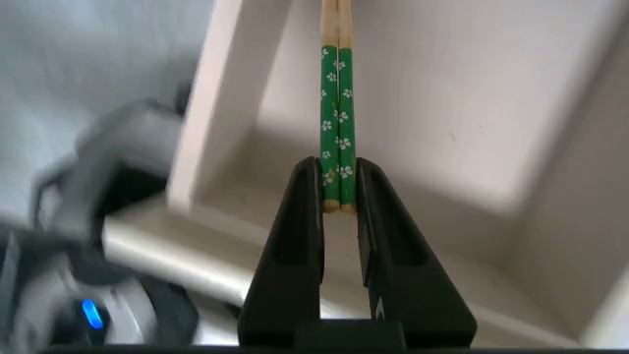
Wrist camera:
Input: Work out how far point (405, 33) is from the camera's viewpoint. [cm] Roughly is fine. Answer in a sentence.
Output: Its depth is about 34 cm.
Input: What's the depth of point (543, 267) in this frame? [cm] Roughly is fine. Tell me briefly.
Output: Estimated at 31 cm.
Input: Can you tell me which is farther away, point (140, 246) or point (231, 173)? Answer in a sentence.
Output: The farther one is point (231, 173).
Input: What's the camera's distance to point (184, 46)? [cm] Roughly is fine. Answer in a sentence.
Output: Point (184, 46) sits about 69 cm away.
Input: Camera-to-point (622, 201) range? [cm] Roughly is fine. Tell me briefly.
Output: 25 cm or so.
